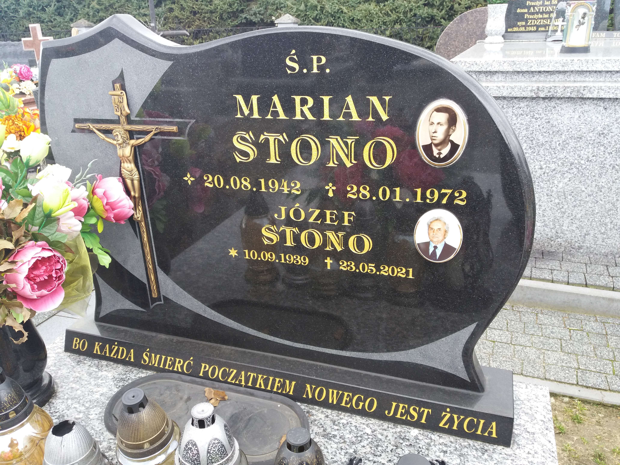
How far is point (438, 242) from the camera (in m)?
0.980
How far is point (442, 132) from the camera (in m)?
0.905
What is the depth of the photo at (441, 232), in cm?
98.1
